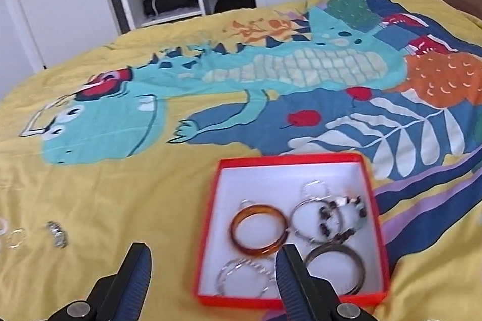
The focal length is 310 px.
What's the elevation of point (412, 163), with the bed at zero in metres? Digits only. 0.000
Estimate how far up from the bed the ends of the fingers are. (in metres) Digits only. 0.205
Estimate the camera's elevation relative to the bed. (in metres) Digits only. 0.317
